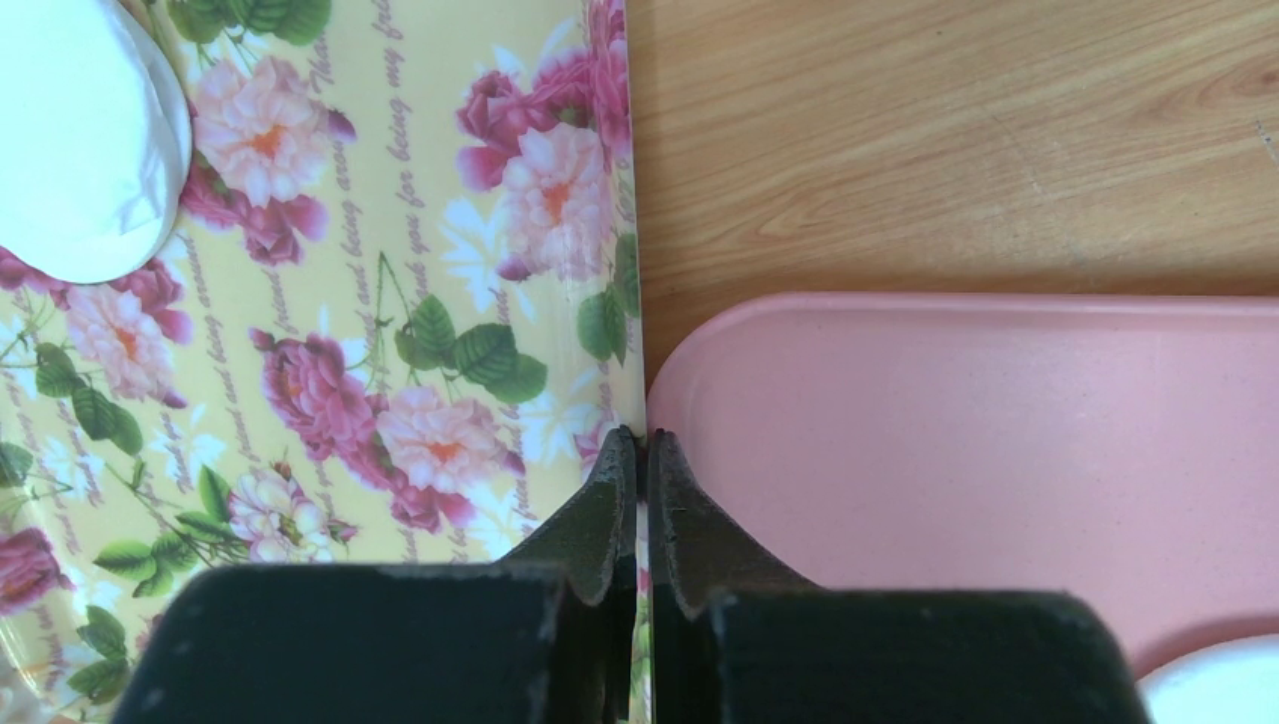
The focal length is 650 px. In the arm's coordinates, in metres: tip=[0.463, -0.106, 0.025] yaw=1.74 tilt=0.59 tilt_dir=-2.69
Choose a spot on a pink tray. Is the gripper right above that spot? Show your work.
Pink tray: at (979, 441)
Going straight down, the gripper lands at: (649, 434)
Gap right in the image: about 0.075 m
Gap up in the image: about 0.003 m
Image right, in the arm's axes = (cos(yaw), sin(yaw)) = (cos(1.74), sin(1.74)) = (-0.168, 0.986)
Image up, in the arm's axes = (-sin(yaw), cos(yaw)) = (-0.986, -0.168)
Move = gap right * image right + gap up * image up = 0.075 * (-0.168, 0.986) + 0.003 * (-0.986, -0.168) = (-0.016, 0.073) m
Target = tip + move = (0.463, -0.106) + (-0.016, 0.073) = (0.447, -0.033) m
Distance to move = sqrt((-0.016)^2 + 0.073^2) = 0.075 m
Lined up (within 0.02 m)? 0.075 >= 0.02, so no
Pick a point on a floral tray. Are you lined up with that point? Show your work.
Floral tray: at (340, 391)
Going straight down, the gripper lands at: (649, 434)
Gap right in the image: about -0.078 m
Gap up in the image: about 0.006 m
Image right, in the arm's axes = (cos(yaw), sin(yaw)) = (cos(1.74), sin(1.74)) = (-0.168, 0.986)
Image up, in the arm's axes = (-sin(yaw), cos(yaw)) = (-0.986, -0.168)
Move = gap right * image right + gap up * image up = -0.078 * (-0.168, 0.986) + 0.006 * (-0.986, -0.168) = (0.007, -0.078) m
Target = tip + move = (0.463, -0.106) + (0.007, -0.078) = (0.470, -0.184) m
Distance to move = sqrt(0.007^2 + (-0.078)^2) = 0.078 m
Lined up (within 0.02 m)? 0.078 >= 0.02, so no
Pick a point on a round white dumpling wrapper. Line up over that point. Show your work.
Round white dumpling wrapper: at (95, 121)
Going straight down, the gripper lands at: (649, 434)
Gap right in the image: about -0.120 m
Gap up in the image: about 0.069 m
Image right, in the arm's axes = (cos(yaw), sin(yaw)) = (cos(1.74), sin(1.74)) = (-0.168, 0.986)
Image up, in the arm's axes = (-sin(yaw), cos(yaw)) = (-0.986, -0.168)
Move = gap right * image right + gap up * image up = -0.120 * (-0.168, 0.986) + 0.069 * (-0.986, -0.168) = (-0.048, -0.130) m
Target = tip + move = (0.463, -0.106) + (-0.048, -0.130) = (0.415, -0.236) m
Distance to move = sqrt((-0.048)^2 + (-0.130)^2) = 0.139 m
Already lined up (within 0.02 m)? 0.139 >= 0.02, so no
